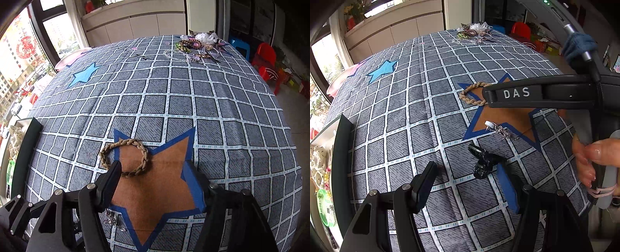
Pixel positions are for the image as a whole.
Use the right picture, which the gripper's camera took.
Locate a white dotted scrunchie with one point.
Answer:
(317, 155)

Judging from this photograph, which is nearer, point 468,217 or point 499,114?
point 468,217

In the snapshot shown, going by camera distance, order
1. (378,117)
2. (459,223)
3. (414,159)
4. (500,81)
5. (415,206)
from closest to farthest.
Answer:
(415,206) < (459,223) < (414,159) < (378,117) < (500,81)

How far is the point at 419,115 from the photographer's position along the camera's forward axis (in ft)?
0.51

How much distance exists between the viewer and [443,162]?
0.414ft

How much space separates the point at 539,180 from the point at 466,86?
0.17 meters

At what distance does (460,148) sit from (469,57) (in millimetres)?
222

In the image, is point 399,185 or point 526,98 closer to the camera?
point 526,98

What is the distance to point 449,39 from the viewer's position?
1.083 feet

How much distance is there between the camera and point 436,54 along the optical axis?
10.15 inches

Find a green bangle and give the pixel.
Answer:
[324,209]

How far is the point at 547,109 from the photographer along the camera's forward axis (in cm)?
16.5

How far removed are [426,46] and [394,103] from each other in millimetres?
257

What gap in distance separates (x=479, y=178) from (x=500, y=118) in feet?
0.27

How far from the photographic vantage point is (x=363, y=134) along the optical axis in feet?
0.47

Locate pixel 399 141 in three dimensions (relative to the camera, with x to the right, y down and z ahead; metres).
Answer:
(-0.086, 0.012, 0.138)

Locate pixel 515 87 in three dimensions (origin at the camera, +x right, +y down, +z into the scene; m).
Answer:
(0.034, -0.031, 0.074)

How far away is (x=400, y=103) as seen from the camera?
0.566ft

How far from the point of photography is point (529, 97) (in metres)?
0.07
